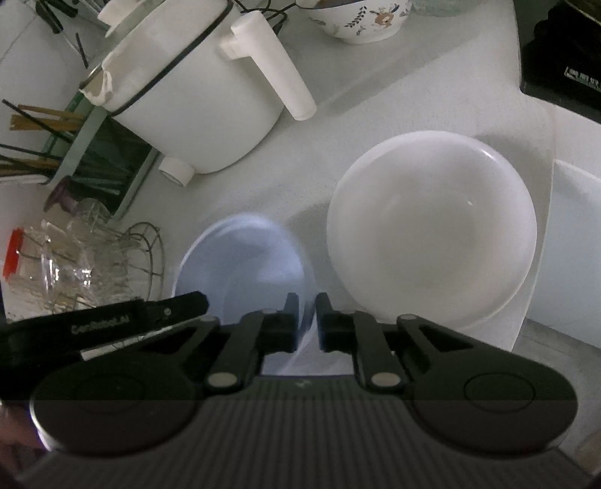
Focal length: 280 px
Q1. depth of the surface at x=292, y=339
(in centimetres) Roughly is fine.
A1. Approximately 9 centimeters.

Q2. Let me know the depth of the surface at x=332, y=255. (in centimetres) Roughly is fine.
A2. Approximately 15 centimeters.

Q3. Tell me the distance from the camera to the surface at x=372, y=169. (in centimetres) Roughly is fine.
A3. Approximately 16 centimeters.

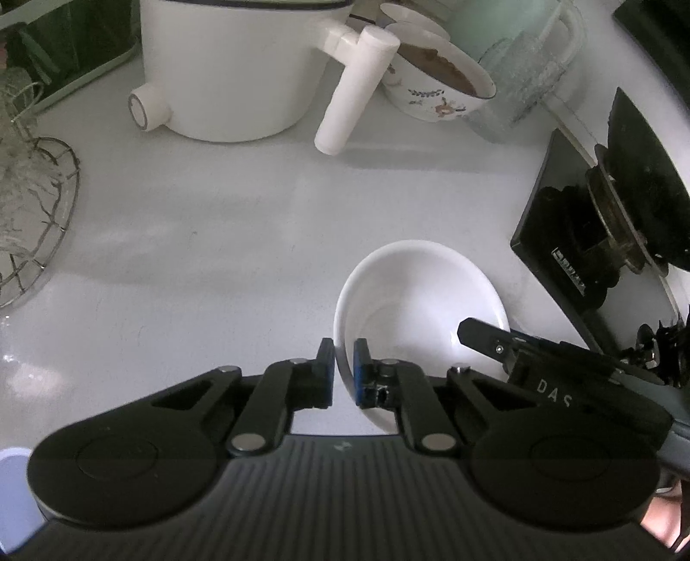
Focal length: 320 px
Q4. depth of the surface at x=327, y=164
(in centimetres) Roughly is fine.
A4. Approximately 27 centimeters.

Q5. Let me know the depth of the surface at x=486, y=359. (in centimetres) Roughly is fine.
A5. Approximately 19 centimeters.

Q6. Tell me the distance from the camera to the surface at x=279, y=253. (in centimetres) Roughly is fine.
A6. Approximately 22 centimeters.

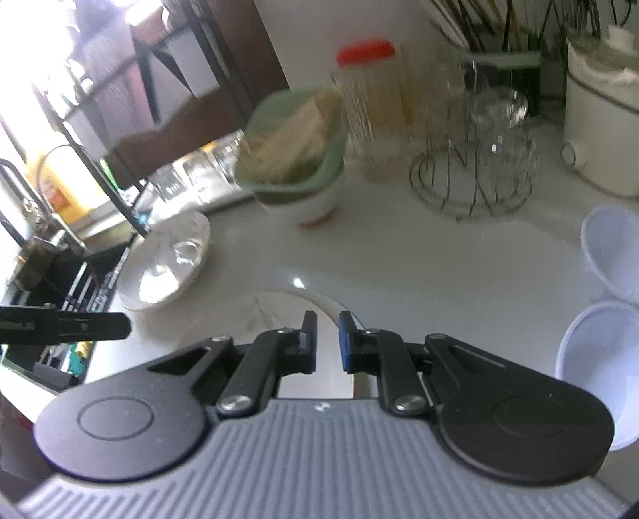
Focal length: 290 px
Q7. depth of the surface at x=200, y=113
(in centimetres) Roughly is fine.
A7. Approximately 37 centimeters.

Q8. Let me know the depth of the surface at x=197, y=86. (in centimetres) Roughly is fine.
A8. Approximately 33 centimeters.

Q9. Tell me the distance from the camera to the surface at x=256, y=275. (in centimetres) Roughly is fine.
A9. Approximately 35 centimeters.

